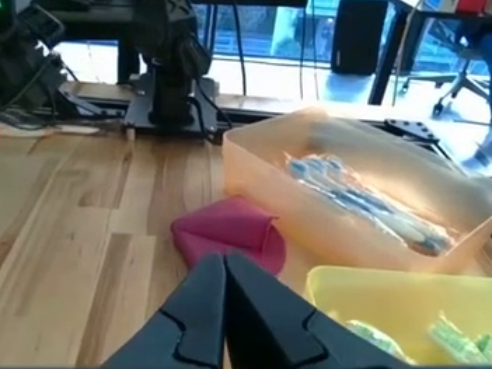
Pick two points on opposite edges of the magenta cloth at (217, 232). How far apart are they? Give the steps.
True size ≈ 10.7 cm
Edge pixels: (171, 230), (281, 237)
Size in pixels = √((281 - 171)² + (237 - 230)²) = 110 px
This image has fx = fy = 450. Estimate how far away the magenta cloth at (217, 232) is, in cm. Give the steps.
Distance from the camera = focal length × true size / size in pixels = 450 × 10.7 / 110 = 43.8 cm
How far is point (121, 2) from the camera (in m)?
1.013
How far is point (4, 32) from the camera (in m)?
0.445
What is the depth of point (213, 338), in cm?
6.4
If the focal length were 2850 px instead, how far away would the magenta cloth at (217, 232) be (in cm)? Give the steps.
Distance from the camera = focal length × true size / size in pixels = 2850 × 10.7 / 110 = 277.2 cm
